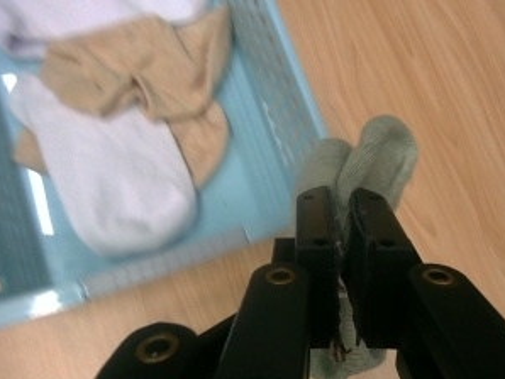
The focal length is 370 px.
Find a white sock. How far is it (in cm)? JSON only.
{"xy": [117, 170], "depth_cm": 23.8}
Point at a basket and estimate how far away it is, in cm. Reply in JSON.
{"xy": [22, 271], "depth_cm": 23.0}
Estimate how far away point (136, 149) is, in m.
0.25
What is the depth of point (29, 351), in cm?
22.6
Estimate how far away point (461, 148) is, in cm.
35.0
